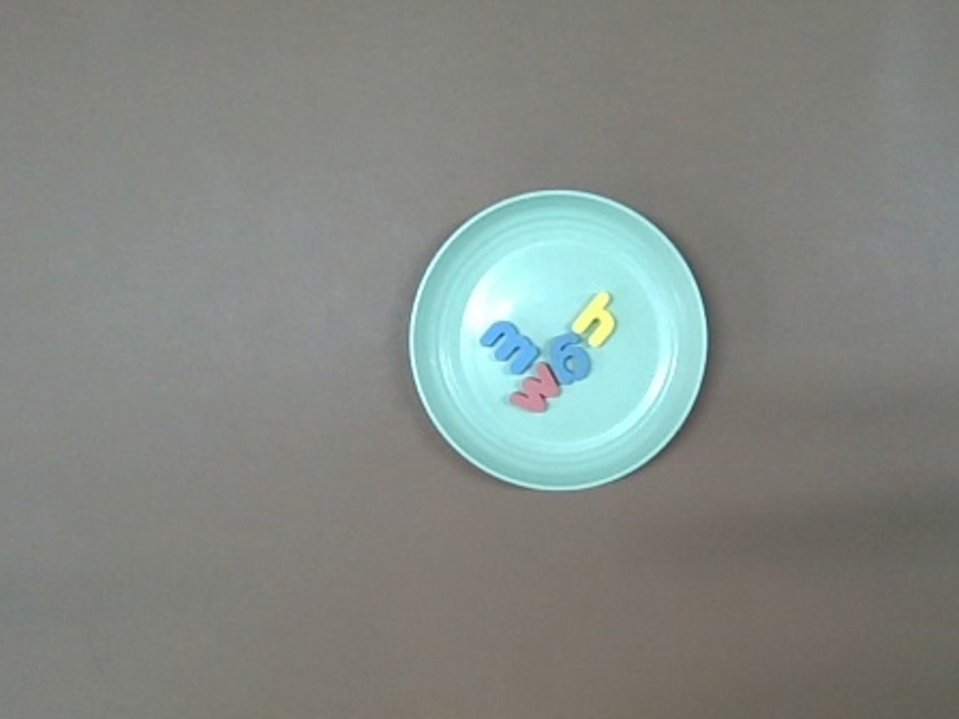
### Tell me if the blue plate would slide into a 20 inches opening without touching the sides.
yes

